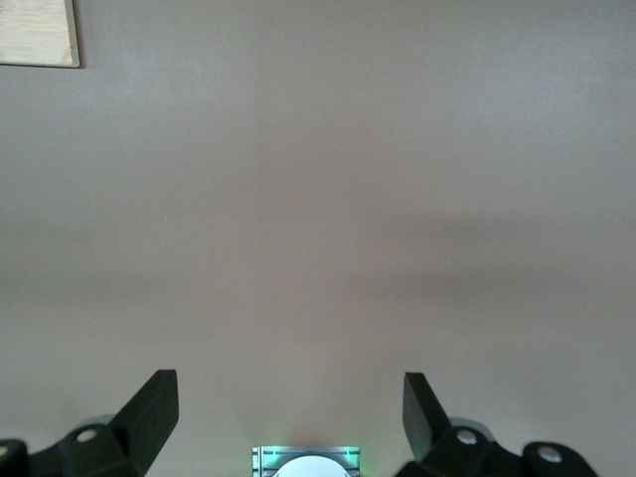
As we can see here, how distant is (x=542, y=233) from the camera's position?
59.2 cm

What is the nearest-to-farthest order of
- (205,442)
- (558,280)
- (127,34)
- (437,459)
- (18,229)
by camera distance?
(437,459) → (127,34) → (18,229) → (558,280) → (205,442)

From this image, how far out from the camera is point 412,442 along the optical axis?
0.438 ft

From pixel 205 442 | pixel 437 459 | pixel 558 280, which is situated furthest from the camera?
pixel 205 442

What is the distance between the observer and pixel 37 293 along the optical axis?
1.948 feet

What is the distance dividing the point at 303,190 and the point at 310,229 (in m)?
0.06

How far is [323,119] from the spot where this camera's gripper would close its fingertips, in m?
0.44

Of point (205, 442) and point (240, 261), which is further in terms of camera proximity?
point (205, 442)

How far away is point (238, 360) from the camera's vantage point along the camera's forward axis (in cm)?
63.7

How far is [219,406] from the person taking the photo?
0.66 meters

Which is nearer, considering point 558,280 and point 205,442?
point 558,280

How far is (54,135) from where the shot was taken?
532 millimetres

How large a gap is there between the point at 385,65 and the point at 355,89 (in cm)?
5.1

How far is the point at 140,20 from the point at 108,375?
545mm

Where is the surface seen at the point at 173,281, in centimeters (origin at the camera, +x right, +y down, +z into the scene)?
(-22.9, 6.5, 59.6)

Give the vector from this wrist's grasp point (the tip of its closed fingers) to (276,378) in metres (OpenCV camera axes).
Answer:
(-0.063, 0.173, 0.484)

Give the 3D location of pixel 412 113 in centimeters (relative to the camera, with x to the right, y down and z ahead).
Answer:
(13.0, -17.7, 53.9)

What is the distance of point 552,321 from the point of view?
2.081 feet

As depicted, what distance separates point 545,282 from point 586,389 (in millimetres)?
230

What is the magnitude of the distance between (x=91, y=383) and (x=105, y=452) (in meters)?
0.66

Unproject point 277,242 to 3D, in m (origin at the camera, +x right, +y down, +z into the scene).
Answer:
(-0.065, 0.004, 0.584)

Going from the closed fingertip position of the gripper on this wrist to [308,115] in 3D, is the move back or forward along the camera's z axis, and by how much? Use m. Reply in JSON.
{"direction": "forward", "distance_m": 0.371}

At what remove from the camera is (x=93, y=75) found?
1.681 ft

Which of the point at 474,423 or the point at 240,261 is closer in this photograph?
the point at 240,261

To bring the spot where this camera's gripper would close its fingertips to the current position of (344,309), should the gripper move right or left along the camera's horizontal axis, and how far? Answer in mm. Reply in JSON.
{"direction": "right", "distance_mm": 49}

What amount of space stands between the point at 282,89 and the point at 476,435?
50.4 centimetres

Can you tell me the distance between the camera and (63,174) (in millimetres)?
546
